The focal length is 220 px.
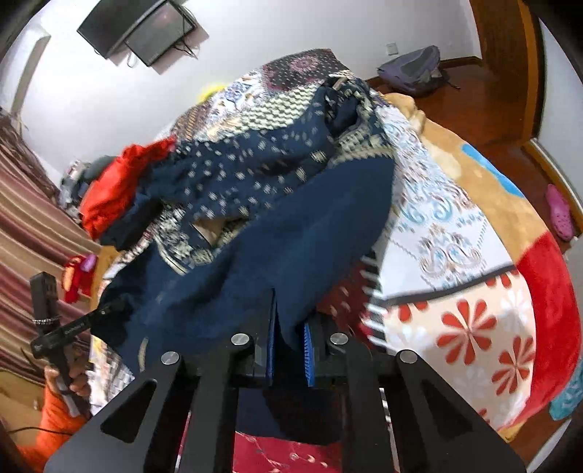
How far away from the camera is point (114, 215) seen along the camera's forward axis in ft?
1.28

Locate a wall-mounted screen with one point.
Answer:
(142, 28)

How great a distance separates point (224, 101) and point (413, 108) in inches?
22.00

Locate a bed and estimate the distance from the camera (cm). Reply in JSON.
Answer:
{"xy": [455, 327], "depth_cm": 9.3}

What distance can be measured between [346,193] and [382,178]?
0.03 m

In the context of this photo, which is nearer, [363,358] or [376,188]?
[363,358]

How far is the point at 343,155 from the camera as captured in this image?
0.18 m

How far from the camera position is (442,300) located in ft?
0.34

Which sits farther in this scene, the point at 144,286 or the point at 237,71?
the point at 237,71

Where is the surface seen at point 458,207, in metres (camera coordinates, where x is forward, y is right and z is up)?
(0.137, 0.136, 0.026)

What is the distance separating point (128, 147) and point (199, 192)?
252mm

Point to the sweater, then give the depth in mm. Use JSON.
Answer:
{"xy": [276, 226], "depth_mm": 166}

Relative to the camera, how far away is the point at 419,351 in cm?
9.6

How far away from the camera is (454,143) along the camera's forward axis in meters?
0.20

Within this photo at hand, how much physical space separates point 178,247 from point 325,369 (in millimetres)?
328

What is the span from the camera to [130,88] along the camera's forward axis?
1.01m

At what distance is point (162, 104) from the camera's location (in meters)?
1.19

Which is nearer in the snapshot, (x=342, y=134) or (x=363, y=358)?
(x=363, y=358)

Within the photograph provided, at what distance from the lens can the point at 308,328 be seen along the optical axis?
0.09 metres

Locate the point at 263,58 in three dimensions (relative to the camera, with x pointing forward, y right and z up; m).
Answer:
(1.061, -0.134, 1.134)
